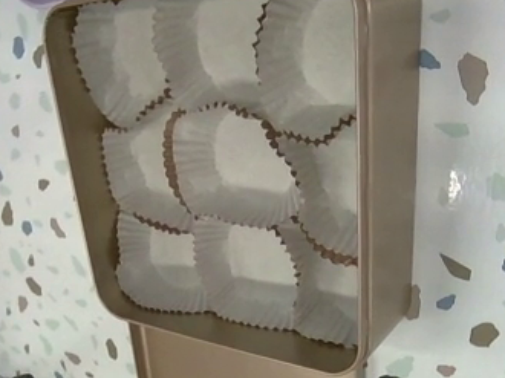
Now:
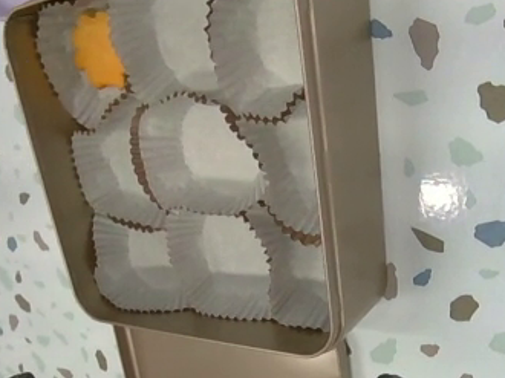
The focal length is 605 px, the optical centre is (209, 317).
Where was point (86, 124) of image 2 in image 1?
[116, 122]
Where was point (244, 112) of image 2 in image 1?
[285, 129]
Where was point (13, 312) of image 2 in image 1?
[22, 294]
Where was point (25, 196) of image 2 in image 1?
[44, 183]
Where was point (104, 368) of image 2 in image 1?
[114, 356]
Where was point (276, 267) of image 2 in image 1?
[303, 281]
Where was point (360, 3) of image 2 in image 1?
[412, 33]
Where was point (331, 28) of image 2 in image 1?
[385, 61]
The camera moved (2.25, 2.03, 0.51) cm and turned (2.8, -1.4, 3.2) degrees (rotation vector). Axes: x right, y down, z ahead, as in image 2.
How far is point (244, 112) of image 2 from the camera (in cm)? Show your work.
Same point in image 1: (285, 129)
Lens distortion: small
Without the rotation = (285, 129) rotated by (-2.8, 1.4, -3.2) degrees = (289, 156)
Disparity in x = 289 - 244 = 45 px
Pixels from centre = 289 - 209 = 80 px
Depth = (focal length * move right - pixels from centre * move ahead) / disparity = (605 * 2.25 - 80 * 0.51) / 45 = (1361.25 - 40.8) / 45 = 1320.45 / 45 = 29.3 cm
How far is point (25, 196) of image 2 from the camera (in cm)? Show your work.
Same point in image 1: (44, 183)
Lens distortion: small
Without the rotation = (44, 183) rotated by (-2.8, 1.4, -3.2) degrees = (55, 223)
Disparity in x = 55 - 25 = 30 px
Pixels from centre = 55 - 209 = -154 px
Depth = (focal length * move right - pixels from centre * move ahead) / disparity = (605 * 2.25 - (-154) * 0.51) / 30 = (1361.25 - (-78.54)) / 30 = 1439.79 / 30 = 48.0 cm
